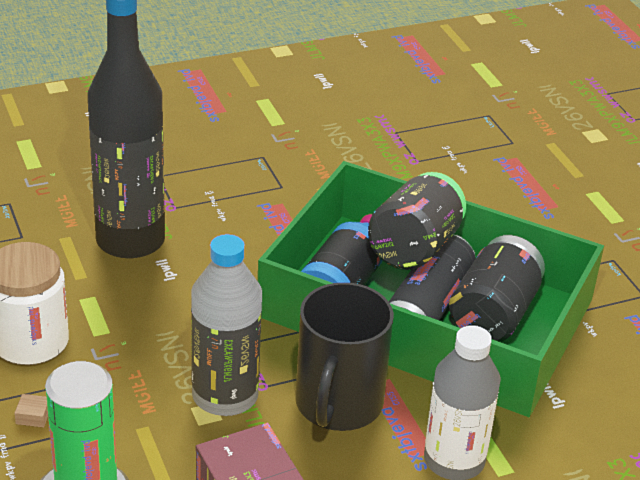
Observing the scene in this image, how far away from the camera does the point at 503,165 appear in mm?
1705

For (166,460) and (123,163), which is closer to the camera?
(166,460)

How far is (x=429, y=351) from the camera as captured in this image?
1.385m

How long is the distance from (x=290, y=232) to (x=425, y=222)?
5.94 inches

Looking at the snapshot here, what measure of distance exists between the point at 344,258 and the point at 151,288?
0.210 m

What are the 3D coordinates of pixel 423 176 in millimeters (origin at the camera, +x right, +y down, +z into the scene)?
(107, -66, 1473)

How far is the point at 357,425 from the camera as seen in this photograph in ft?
4.418

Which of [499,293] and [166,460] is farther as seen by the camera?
[499,293]

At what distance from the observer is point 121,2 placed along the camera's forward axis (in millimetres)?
1364

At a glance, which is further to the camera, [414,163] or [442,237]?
[414,163]

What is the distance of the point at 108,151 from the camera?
144.7cm

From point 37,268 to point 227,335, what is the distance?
8.01 inches

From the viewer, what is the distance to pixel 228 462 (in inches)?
47.51

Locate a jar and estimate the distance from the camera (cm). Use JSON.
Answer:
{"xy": [417, 220], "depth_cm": 139.9}

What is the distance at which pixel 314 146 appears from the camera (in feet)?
5.629

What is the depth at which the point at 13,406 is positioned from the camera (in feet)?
4.427

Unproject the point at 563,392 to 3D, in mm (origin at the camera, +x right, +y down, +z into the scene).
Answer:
(241, 151, 1403)

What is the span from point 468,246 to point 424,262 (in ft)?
0.318
